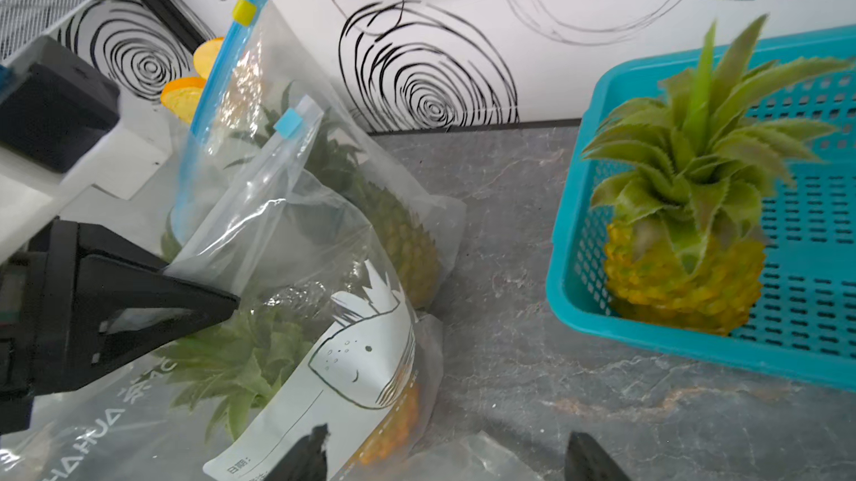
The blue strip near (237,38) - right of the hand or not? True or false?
False

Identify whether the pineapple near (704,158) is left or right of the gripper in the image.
Right

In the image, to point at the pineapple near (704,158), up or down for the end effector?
Up

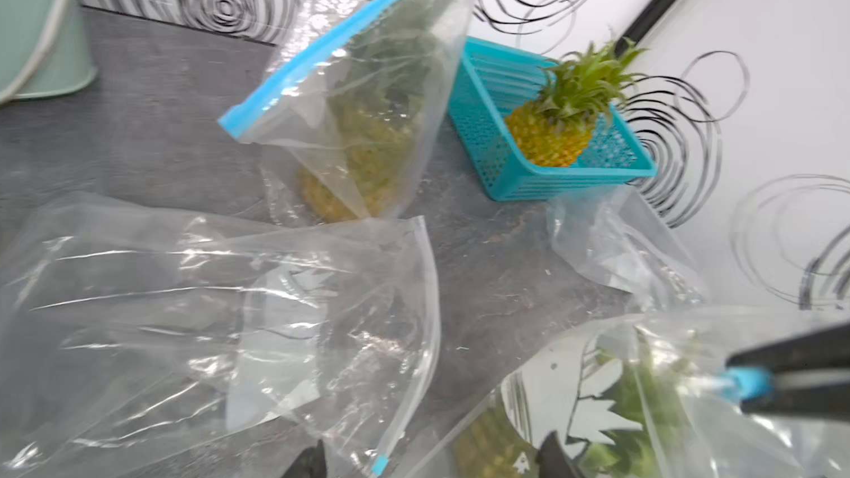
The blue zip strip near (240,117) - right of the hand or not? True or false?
False

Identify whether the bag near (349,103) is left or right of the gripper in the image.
Left

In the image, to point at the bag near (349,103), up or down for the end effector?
Up

